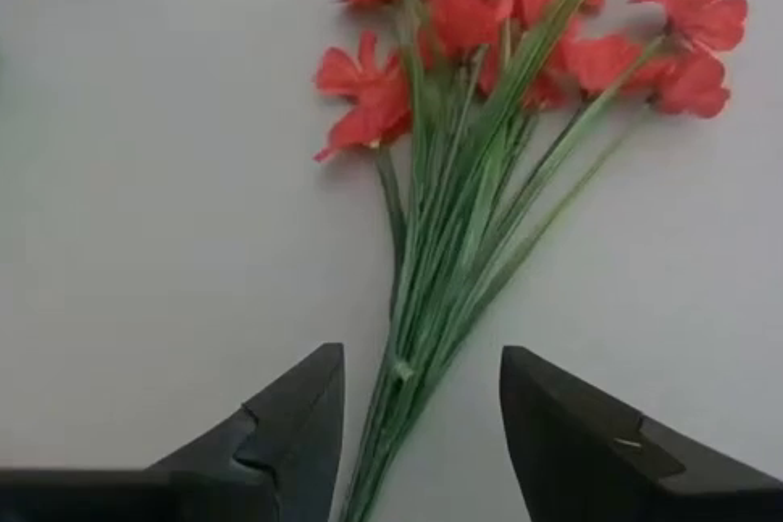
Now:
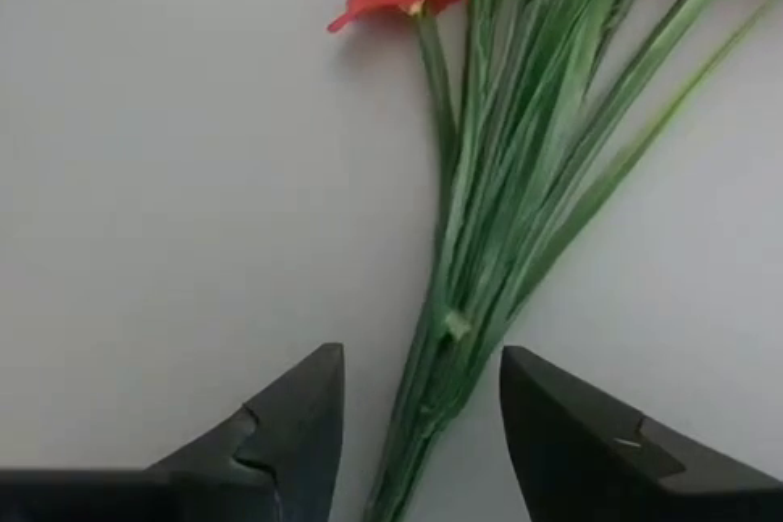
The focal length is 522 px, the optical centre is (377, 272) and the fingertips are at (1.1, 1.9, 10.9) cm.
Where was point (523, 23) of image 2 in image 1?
[447, 156]
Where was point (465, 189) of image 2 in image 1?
[410, 270]
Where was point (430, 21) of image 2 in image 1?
[385, 153]
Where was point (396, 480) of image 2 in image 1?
[363, 487]
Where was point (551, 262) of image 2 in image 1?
[473, 324]
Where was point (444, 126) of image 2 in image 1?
[396, 225]
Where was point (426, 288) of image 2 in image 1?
[386, 339]
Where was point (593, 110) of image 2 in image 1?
[501, 214]
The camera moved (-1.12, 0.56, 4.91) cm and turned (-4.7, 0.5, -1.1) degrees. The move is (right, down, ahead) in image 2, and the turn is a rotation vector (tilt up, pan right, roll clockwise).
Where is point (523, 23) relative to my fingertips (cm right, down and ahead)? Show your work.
Same point in image 1: (447, 156)
Lens distortion: small
With the camera's turn undone = (447, 156) rotated by (4.7, -0.5, 1.1) degrees = (447, 112)
Shift in y = 112 - 23 = 89 px
Pixels from centre = 112 - 272 = -160 px
Depth = (focal length · move down - pixels from centre · move ahead) / shift = (522 · 0.56 - (-160) · 4.91) / 89 = (292.32 - (-785.6)) / 89 = 1077.92 / 89 = 12.1 cm
Right of the camera = (x - centre x) · depth / focal length = (523 - 377) · 12.1 / 522 = 3.4 cm
Down from the camera = (y - centre y) · depth / focal length = (23 - 272) · 12.1 / 522 = -5.8 cm
From the fingertips = (right, down, depth) - fingertips = (3.4, -5.8, 12.1) - (1.1, 1.9, 10.9) = (2.3, -7.7, 1.2) cm
Between the fingers? no
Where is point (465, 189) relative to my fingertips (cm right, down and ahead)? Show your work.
Same point in image 1: (410, 270)
Lens distortion: small
With the camera's turn undone = (410, 270) rotated by (4.7, -0.5, 1.1) degrees = (406, 228)
Shift in x = 406 - 465 = -59 px
Pixels from centre = 406 - 377 = 29 px
Depth = (focal length · move right - pixels from centre · move ahead) / shift = (522 · (-1.12) - 29 · 4.91) / (-59) = (-584.64 - 142.39) / (-59) = -727.03 / (-59) = 12.3 cm
Right of the camera = (x - centre x) · depth / focal length = (465 - 377) · 12.3 / 522 = 2.1 cm
Down from the camera = (y - centre y) · depth / focal length = (189 - 272) · 12.3 / 522 = -2.0 cm
From the fingertips = (right, down, depth) - fingertips = (2.1, -2.0, 12.3) - (1.1, 1.9, 10.9) = (1.0, -3.9, 1.4) cm
Between the fingers? no
